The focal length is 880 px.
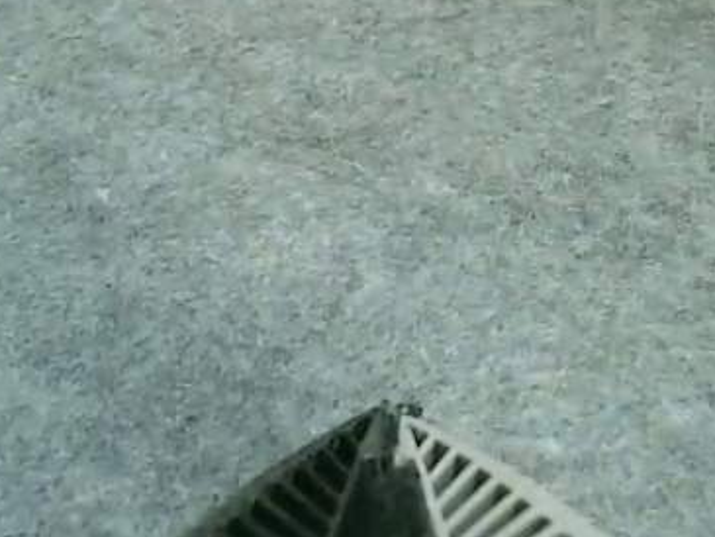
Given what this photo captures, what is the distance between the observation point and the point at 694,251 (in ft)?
0.715

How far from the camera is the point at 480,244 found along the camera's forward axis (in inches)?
8.98

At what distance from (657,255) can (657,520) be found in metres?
0.067

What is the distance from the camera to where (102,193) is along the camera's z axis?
9.99 inches

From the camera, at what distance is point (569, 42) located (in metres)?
0.257

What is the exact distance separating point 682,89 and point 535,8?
0.170 feet

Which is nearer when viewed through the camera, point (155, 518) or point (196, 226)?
point (155, 518)

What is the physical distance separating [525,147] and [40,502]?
151 millimetres

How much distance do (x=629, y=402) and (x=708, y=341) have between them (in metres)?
0.025

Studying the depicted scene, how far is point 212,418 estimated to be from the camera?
0.708 ft

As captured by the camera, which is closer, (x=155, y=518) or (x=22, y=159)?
(x=155, y=518)

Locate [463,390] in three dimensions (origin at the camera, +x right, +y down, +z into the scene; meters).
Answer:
(0.025, 0.029, 0.209)

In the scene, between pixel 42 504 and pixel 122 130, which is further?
pixel 122 130

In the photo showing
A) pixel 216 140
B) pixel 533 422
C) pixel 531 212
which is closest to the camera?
pixel 533 422

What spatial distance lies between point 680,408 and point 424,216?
0.269 feet

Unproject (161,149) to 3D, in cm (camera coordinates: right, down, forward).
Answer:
(-5.5, -3.4, 25.9)

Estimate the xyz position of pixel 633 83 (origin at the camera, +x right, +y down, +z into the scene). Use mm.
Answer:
(78, -53, 247)

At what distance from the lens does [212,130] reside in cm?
26.0

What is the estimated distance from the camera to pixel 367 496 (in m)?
0.121

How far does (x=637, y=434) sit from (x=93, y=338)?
0.137 metres

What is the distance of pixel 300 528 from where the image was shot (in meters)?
0.105

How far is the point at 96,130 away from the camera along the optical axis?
265 mm

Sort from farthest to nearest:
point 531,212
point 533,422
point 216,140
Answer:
1. point 216,140
2. point 531,212
3. point 533,422
